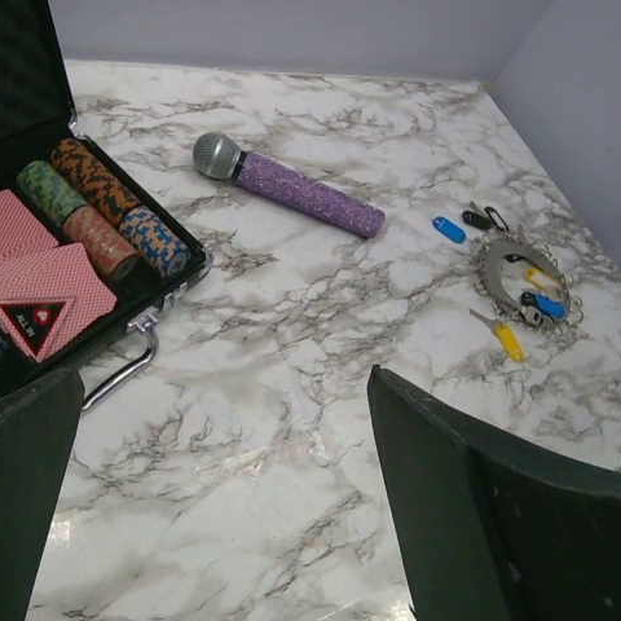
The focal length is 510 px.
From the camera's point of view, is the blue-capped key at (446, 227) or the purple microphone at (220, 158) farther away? The blue-capped key.
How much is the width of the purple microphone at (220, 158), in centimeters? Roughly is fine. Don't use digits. Four centimetres.
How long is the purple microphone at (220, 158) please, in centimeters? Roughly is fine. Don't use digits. Twenty-four centimetres.
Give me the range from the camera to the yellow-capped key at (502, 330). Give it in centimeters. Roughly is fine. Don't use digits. Sixty-two centimetres.
